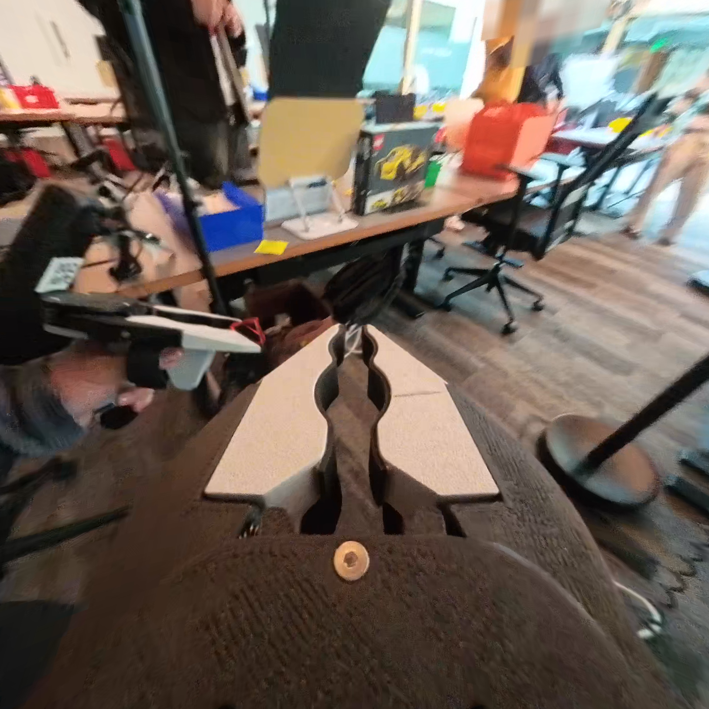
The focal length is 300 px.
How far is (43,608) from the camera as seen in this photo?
0.303 m

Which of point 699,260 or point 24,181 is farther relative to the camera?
point 699,260

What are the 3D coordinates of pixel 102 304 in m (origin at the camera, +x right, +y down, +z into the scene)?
(-0.198, -0.039, 0.233)

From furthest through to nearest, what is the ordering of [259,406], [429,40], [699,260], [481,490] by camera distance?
[429,40] → [699,260] → [259,406] → [481,490]

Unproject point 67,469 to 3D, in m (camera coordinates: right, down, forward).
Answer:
(-0.996, 0.397, 1.031)

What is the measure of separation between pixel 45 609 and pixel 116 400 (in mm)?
255

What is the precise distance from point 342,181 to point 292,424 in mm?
1489

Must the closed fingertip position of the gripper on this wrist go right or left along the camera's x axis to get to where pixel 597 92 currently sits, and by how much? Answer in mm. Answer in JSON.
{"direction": "right", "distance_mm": 3316}

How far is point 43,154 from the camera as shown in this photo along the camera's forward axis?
226.7cm

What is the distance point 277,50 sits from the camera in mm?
644

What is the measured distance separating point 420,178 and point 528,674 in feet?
4.726

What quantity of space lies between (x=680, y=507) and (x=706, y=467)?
0.243 meters

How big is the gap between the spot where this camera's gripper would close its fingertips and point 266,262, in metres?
0.800

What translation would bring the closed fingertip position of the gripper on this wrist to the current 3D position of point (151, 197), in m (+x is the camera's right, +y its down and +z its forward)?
(-0.774, -0.588, 0.984)

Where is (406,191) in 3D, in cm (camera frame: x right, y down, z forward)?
(21.0, -66.6, 121.4)

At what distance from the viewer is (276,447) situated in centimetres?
7.5

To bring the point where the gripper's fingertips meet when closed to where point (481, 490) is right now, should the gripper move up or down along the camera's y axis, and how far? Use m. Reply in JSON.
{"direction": "down", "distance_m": 0.043}

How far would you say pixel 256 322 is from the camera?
28.2cm

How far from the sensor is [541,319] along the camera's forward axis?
1.889 m

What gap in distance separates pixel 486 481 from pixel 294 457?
0.045m

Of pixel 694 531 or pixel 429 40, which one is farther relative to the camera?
pixel 429 40

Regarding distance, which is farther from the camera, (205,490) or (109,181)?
(109,181)

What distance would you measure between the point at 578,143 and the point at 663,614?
3362 millimetres

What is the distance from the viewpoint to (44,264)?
213 mm

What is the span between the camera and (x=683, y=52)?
3.786 metres

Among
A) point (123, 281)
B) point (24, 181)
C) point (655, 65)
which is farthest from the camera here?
point (655, 65)

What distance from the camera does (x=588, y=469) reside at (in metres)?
1.087
